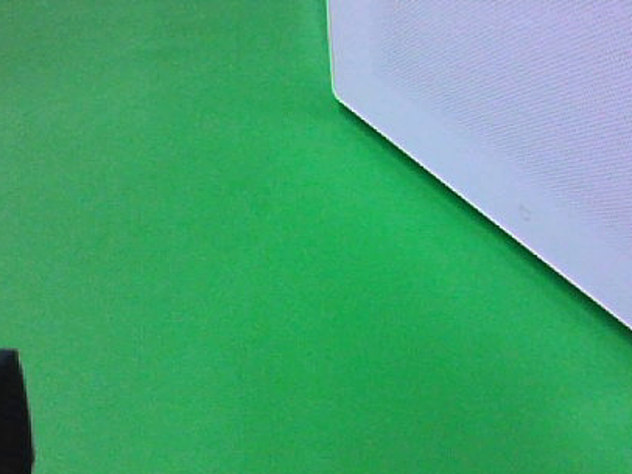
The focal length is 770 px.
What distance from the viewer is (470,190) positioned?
456 millimetres

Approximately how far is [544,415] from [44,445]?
25.4 centimetres

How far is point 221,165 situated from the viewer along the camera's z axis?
0.513 meters

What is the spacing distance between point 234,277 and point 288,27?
0.237 m

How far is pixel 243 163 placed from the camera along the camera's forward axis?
51.2cm

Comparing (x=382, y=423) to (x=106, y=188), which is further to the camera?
(x=106, y=188)

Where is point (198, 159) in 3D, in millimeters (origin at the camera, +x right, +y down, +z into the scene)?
(-79, -53, 519)

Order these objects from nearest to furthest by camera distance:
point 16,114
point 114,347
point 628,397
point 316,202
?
point 628,397
point 114,347
point 316,202
point 16,114

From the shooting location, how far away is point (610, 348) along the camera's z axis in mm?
407

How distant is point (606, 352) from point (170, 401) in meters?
0.231

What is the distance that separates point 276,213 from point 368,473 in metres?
0.174

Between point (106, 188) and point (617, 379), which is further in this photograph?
point (106, 188)

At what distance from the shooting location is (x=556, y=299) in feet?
1.404

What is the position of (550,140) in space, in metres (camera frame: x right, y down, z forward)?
(0.115, -0.048, 0.373)

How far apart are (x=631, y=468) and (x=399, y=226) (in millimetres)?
183

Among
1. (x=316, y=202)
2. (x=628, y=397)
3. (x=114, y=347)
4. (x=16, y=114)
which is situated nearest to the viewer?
(x=628, y=397)

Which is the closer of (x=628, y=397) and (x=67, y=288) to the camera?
(x=628, y=397)

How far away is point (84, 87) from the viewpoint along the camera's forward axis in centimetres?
57.4

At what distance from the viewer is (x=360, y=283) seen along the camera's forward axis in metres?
0.446

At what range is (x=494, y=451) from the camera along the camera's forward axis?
380mm

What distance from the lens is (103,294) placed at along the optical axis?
458 millimetres

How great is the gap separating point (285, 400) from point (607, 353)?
17.1cm

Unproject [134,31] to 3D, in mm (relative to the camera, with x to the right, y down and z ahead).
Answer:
(-144, -164, 612)
